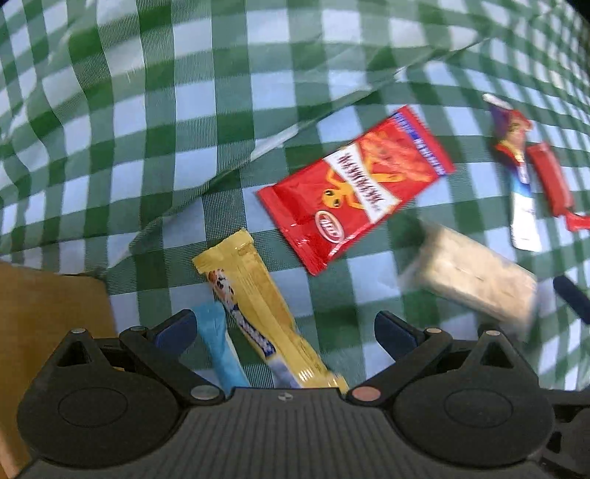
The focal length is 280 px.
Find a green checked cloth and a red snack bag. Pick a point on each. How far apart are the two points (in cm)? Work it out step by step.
Green checked cloth: pixel (140, 114), depth ≈ 17.6 cm
Red snack bag: pixel (328, 203), depth ≈ 16.6 cm
Offset across the image ≈ 16.2 cm
Depth offset = 17.6 - 16.6 = 1.0 cm
Distance = √(offset across the image² + depth offset²) = √(16.2² + 1.0²) = 16.2 cm
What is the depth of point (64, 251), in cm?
17.2
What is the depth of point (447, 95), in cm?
19.0
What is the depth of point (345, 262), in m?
0.168
